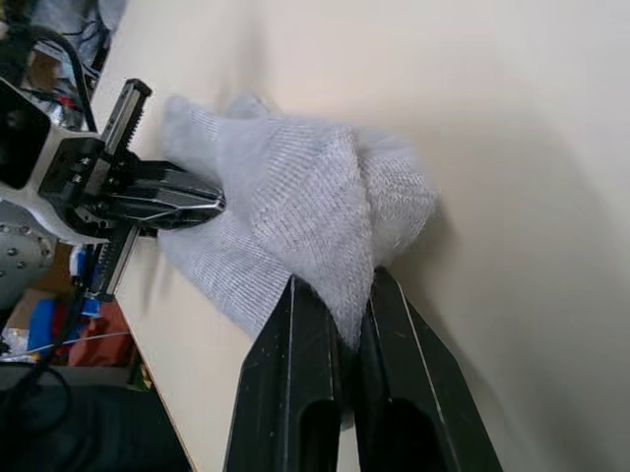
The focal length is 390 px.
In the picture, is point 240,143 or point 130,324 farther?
point 130,324

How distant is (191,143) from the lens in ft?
0.550

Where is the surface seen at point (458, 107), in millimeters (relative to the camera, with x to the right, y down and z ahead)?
(41, -36, 110)

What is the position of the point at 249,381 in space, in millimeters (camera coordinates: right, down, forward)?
(-10, 23, 62)

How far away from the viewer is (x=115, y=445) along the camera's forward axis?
651 millimetres

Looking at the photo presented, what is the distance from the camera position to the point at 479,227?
96 millimetres

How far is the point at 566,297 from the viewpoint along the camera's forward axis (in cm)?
8.3

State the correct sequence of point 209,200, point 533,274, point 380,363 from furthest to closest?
point 209,200 > point 533,274 > point 380,363

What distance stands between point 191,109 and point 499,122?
124 millimetres

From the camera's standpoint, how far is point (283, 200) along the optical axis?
0.079 metres

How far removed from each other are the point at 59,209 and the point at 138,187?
42 millimetres

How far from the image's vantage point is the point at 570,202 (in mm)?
86

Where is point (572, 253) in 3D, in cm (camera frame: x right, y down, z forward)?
(5.7, 0.4, 8.4)

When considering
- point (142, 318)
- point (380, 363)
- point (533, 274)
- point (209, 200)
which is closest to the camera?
point (380, 363)

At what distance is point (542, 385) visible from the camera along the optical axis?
82mm

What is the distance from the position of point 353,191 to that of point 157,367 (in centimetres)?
19.5

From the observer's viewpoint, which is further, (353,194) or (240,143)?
(240,143)

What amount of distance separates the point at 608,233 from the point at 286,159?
0.070m

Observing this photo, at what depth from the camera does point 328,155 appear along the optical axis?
79mm

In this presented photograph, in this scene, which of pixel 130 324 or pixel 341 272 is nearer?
pixel 341 272

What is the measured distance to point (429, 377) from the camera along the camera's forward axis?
0.199ft

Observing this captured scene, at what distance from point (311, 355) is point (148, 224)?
159 millimetres
